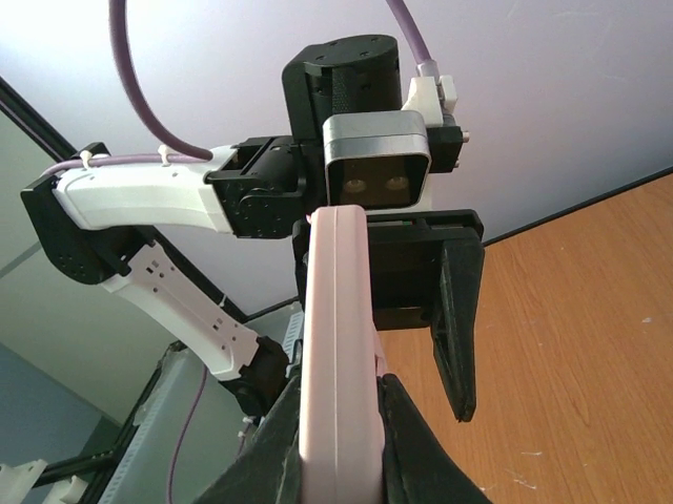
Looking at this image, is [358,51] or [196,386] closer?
[358,51]

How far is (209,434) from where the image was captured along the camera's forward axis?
0.73m

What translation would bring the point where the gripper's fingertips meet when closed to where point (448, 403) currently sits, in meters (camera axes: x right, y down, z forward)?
(0.134, 0.153, 0.399)

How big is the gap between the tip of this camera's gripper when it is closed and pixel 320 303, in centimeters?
3.0

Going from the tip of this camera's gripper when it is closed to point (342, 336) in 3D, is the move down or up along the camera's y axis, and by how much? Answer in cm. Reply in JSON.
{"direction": "up", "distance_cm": 1.8}

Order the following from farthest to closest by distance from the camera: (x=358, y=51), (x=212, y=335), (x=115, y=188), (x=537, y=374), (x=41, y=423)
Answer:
(x=41, y=423) → (x=212, y=335) → (x=537, y=374) → (x=115, y=188) → (x=358, y=51)

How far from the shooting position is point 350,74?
0.752 feet

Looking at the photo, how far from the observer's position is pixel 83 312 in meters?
1.18

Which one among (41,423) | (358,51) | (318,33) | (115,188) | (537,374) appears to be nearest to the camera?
(358,51)

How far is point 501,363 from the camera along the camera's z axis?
493 mm

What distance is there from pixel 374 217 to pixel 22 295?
1338mm

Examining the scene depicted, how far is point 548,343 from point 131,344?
116.9 cm

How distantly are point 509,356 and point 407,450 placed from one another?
48.6 cm

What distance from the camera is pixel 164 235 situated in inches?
33.46

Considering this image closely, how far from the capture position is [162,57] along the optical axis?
61.9cm

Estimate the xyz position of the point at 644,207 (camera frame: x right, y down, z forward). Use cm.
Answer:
(40.8, -5.7, 53.9)

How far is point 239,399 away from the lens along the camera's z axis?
540mm

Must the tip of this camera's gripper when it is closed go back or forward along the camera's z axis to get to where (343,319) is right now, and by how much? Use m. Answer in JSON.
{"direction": "back", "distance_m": 0.022}

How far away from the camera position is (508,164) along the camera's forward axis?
0.67 metres

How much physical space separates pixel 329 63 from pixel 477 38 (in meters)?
0.43

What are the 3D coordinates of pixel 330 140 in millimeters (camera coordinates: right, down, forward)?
(-2, -45, 167)

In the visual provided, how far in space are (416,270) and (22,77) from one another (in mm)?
773

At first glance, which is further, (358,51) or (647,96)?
(647,96)

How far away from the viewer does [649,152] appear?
62.7 centimetres

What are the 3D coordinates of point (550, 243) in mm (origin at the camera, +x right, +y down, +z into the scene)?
(309, -10, 590)

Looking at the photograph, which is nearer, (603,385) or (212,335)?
(603,385)

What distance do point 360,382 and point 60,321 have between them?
1437mm
